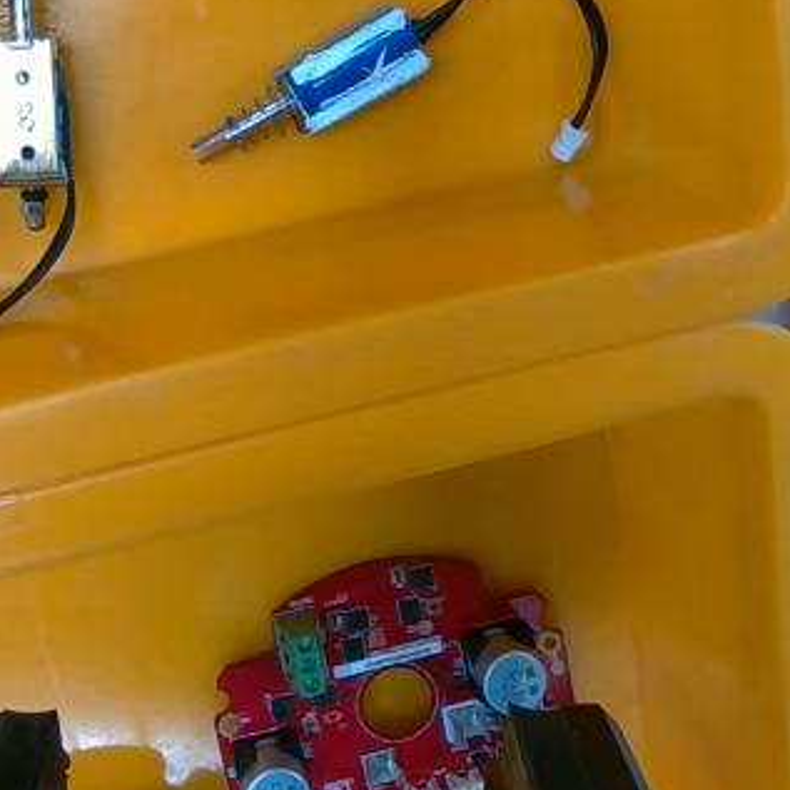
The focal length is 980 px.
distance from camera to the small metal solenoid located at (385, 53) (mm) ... 203
